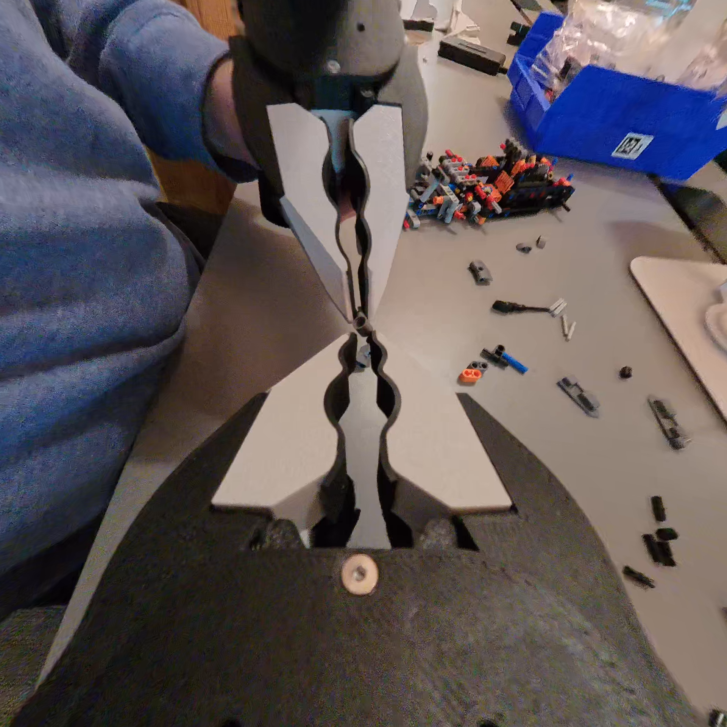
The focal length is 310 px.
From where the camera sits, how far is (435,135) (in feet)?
1.46

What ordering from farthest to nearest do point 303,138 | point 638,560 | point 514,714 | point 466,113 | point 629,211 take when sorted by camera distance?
point 466,113 → point 629,211 → point 638,560 → point 303,138 → point 514,714

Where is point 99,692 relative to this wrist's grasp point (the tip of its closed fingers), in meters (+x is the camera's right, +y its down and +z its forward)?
(-0.033, 0.056, -0.114)

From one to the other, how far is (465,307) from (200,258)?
26.4 cm

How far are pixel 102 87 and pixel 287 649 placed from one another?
371mm

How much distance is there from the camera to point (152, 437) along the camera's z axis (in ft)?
0.63

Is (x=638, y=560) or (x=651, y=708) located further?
(x=638, y=560)

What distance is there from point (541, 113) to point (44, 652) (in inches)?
40.61

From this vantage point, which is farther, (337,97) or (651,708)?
(337,97)

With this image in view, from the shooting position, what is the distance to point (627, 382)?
0.27m

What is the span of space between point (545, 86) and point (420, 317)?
0.51 metres

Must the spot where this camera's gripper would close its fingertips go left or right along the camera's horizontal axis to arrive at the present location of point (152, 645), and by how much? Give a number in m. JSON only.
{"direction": "left", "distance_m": 0.030}

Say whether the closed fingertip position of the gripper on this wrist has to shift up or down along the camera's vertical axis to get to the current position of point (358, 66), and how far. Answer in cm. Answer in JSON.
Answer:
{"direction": "up", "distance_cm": 12.1}

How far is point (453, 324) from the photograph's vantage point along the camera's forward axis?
0.27m

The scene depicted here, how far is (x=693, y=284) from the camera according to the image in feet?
1.15

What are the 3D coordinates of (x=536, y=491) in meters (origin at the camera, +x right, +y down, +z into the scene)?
(0.038, 0.028, 0.067)

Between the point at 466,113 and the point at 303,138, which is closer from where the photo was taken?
the point at 303,138

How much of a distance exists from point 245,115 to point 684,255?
0.52 meters

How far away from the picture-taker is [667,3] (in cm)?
34.2

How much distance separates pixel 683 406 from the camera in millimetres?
265

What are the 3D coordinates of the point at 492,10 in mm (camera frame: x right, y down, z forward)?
(377, -1032, 890)

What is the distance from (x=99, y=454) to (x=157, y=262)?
11.7 centimetres

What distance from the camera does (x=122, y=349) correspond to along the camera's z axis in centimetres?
17.0

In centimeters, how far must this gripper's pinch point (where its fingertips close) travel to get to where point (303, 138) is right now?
9.3

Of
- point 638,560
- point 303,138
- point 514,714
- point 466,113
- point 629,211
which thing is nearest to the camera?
point 514,714

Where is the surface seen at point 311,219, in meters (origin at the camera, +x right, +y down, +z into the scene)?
(-0.024, -0.066, 0.140)

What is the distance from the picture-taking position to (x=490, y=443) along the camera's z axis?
7.8cm
